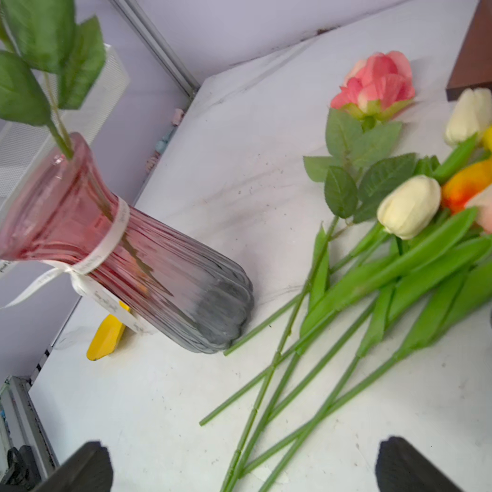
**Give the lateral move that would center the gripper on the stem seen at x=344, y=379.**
Around 8.1 centimeters right.

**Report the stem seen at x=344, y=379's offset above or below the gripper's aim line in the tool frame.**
Move the gripper 9.2 centimeters down.

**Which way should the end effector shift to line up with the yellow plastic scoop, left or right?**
The answer is left.

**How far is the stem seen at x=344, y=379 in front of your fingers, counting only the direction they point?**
12.8 centimeters or so.

